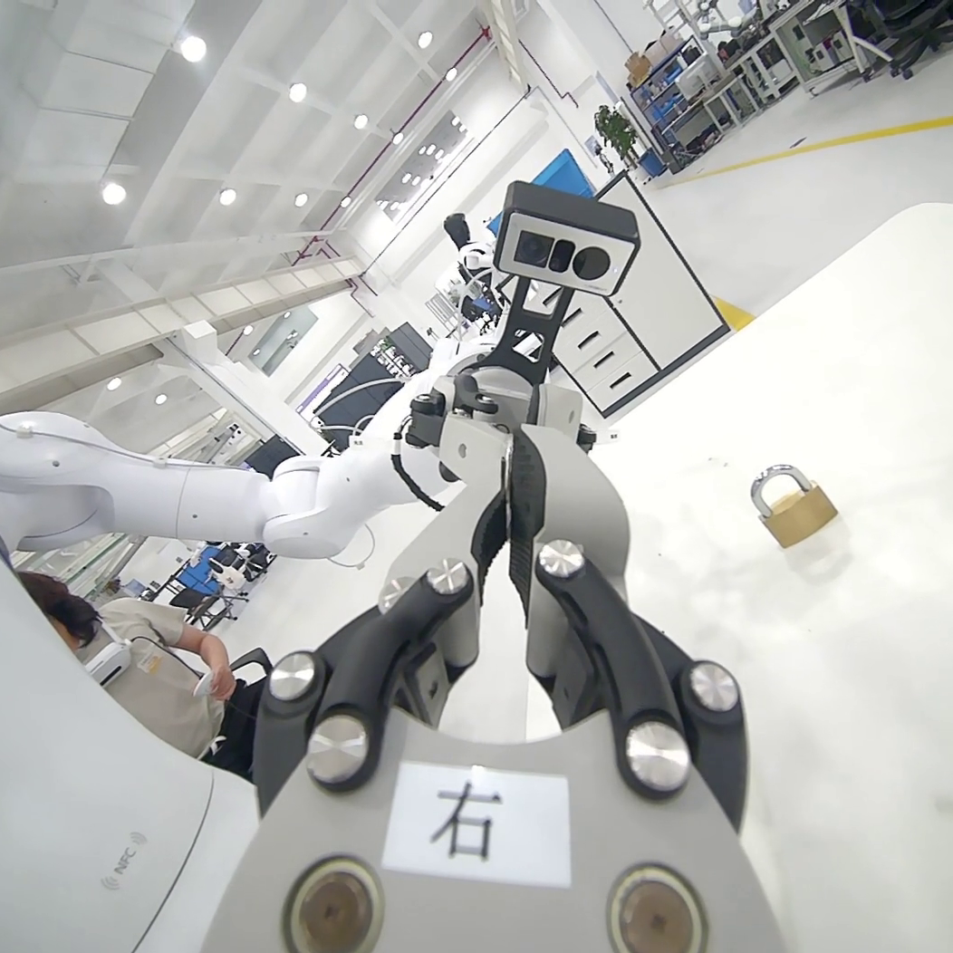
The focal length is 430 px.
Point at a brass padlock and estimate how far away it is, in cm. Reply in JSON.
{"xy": [800, 513], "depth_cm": 29.2}
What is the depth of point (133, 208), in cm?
358.5
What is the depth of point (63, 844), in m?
0.249
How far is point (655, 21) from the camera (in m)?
4.813
